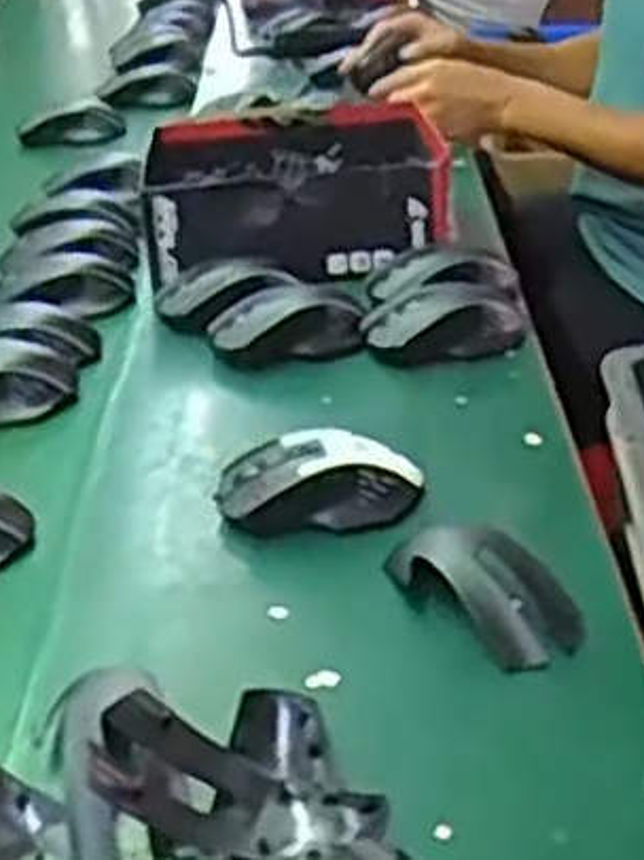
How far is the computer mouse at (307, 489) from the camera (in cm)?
82.8
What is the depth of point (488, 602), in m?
0.712
